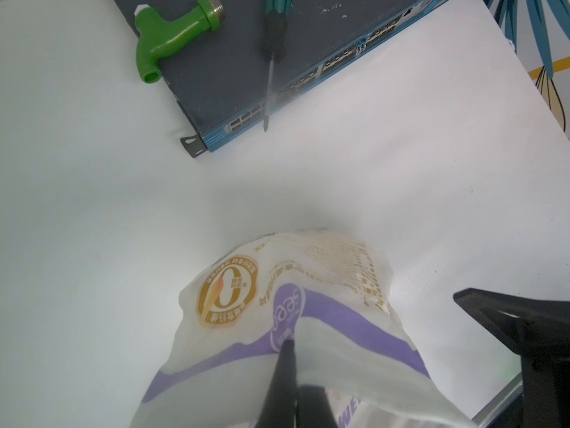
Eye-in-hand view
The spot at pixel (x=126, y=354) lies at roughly 10.6 inches from the camera.
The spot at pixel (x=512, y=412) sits 11.5 inches from the camera.
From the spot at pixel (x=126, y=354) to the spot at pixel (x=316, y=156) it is 12.0 inches.
